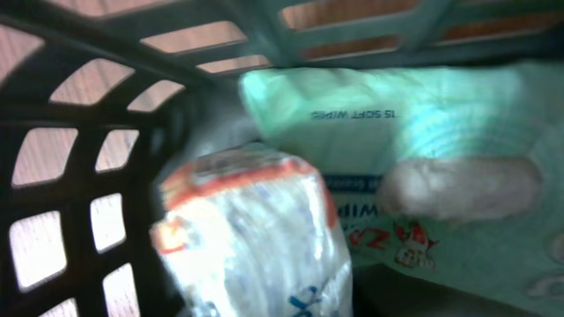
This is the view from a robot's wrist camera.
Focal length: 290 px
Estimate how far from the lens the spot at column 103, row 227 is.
Close to 0.101 metres.
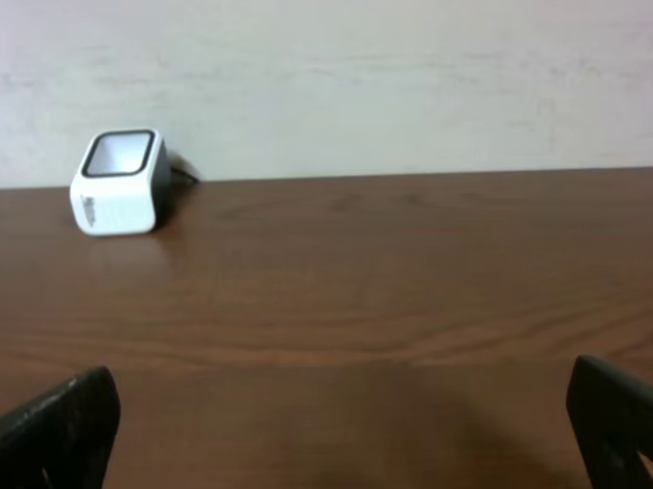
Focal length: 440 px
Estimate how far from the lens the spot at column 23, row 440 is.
Close to 0.069 metres.
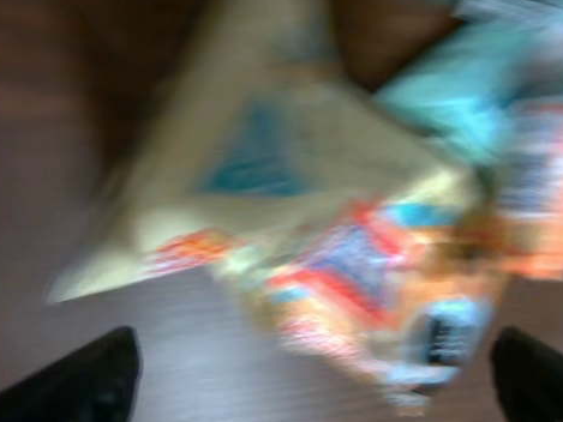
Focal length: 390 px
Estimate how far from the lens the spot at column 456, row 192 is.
Close to 0.169 metres.
